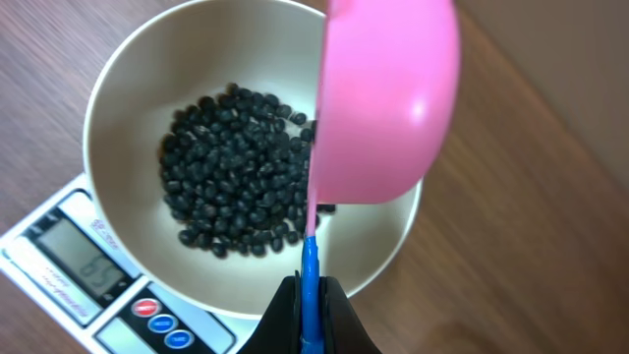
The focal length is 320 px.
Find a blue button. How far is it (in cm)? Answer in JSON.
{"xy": [180, 338], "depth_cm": 20.0}
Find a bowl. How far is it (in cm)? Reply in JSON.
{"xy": [217, 42], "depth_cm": 18.8}
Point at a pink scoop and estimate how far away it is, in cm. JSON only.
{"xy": [389, 60], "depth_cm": 8.5}
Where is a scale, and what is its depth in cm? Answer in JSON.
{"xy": [66, 264], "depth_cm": 19.2}
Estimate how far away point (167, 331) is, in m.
0.199
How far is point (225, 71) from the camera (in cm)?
20.9
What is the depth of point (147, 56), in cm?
15.9
